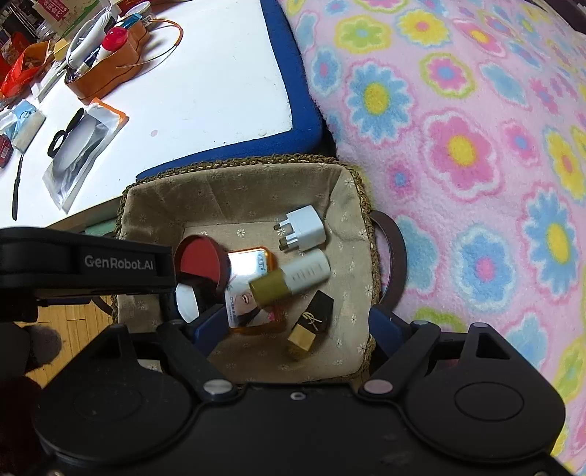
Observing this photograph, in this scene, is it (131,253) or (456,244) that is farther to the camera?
(456,244)

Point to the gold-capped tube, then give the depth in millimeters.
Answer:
(290, 276), 264 millimeters

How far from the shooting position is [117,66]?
0.935ft

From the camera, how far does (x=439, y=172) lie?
6.75 inches

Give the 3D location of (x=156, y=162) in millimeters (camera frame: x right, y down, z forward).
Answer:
(-166, -93, 275)

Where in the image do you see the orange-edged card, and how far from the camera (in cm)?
(249, 293), 27.1 cm

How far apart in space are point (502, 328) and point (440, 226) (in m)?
0.09

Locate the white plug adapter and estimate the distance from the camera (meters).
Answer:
[301, 227], 0.265 meters

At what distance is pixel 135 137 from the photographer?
28.8cm

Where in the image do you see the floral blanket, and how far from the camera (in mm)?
(457, 128), 166 mm

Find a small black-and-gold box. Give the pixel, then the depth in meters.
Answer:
[311,323], 0.244 meters

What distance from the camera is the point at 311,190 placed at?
0.25 m

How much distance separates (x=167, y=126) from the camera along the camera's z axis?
0.29 m

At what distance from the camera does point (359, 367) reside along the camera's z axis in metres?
0.19

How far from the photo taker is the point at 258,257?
0.28 meters

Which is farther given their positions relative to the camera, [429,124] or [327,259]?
[327,259]

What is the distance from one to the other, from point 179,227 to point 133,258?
227 millimetres

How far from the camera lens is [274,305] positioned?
268mm

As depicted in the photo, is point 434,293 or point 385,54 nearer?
point 434,293

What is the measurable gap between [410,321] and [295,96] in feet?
0.84

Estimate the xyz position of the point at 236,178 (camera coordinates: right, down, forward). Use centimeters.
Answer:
(-5.7, -5.7, 23.6)
